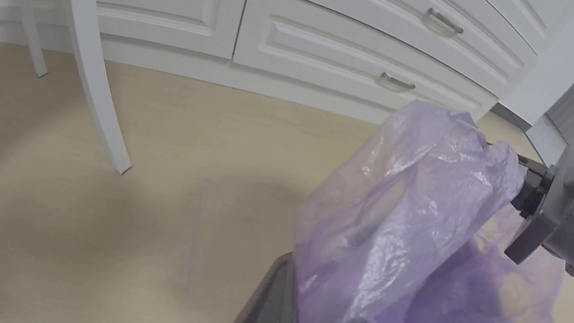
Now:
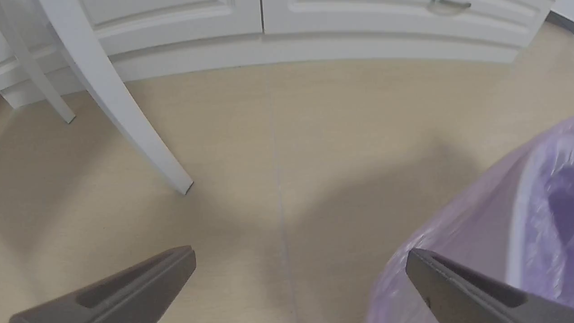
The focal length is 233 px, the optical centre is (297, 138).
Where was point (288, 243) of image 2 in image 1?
[195, 240]
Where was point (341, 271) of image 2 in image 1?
[234, 276]
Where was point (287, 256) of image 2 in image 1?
[191, 251]
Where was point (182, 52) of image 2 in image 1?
[160, 53]
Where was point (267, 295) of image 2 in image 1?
[165, 278]
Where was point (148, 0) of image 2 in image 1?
[147, 0]
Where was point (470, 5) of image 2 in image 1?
[415, 87]
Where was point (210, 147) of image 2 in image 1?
[155, 141]
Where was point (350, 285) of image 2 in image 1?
[238, 290]
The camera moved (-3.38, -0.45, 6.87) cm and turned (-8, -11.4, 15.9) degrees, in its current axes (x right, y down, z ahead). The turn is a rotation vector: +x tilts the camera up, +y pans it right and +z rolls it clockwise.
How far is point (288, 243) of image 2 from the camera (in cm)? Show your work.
In image 1: (195, 240)
Lens distortion: too large to triangulate
Depth by eye ≈ 30.1 cm
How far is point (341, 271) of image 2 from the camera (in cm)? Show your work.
In image 1: (234, 276)
Lens distortion: too large to triangulate
Depth by eye ≈ 28.1 cm
